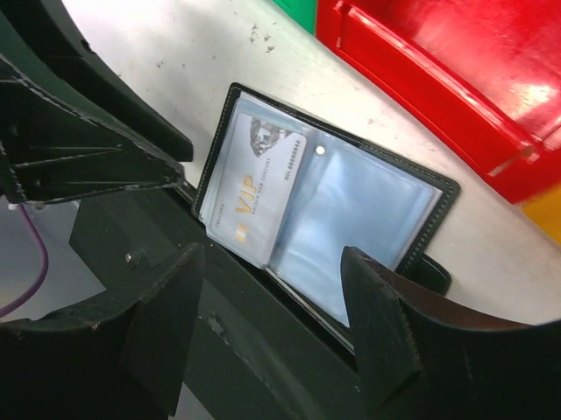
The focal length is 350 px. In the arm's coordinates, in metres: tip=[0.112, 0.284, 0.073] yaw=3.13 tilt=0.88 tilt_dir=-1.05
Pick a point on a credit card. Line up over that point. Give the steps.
Credit card: at (266, 152)
Spot straight below the gripper: (332, 227)
Offset right in the picture ≈ -0.043 m
Offset up in the picture ≈ 0.045 m
Picture right, in the arm's axes = (cos(yaw), sin(yaw)) = (cos(3.13), sin(3.13)) = (-1.000, 0.012)
Picture up, in the arm's axes = (-sin(yaw), cos(yaw)) = (-0.012, -1.000)
Move = offset right × picture right + offset up × picture up = -0.043 × (-1.000, 0.012) + 0.045 × (-0.012, -1.000) = (0.042, -0.046) m
New position = tip + move = (0.112, 0.284) + (0.042, -0.046) = (0.154, 0.238) m
Distance to move = √(0.042² + (-0.046)²) = 0.062 m
Lined up before moving (within 0.02 m)? 0.062 ≥ 0.02, so no
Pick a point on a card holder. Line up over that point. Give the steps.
Card holder: at (294, 190)
Spot straight below the gripper: (332, 227)
Offset right in the picture ≈ -0.022 m
Offset up in the picture ≈ 0.022 m
Picture right, in the arm's axes = (cos(yaw), sin(yaw)) = (cos(3.13), sin(3.13)) = (-1.000, 0.012)
Picture up, in the arm's axes = (-sin(yaw), cos(yaw)) = (-0.012, -1.000)
Move = offset right × picture right + offset up × picture up = -0.022 × (-1.000, 0.012) + 0.022 × (-0.012, -1.000) = (0.022, -0.022) m
New position = tip + move = (0.112, 0.284) + (0.022, -0.022) = (0.134, 0.262) m
Distance to move = √(0.022² + (-0.022)²) = 0.031 m
Lined up before moving (within 0.02 m)? 0.031 ≥ 0.02, so no
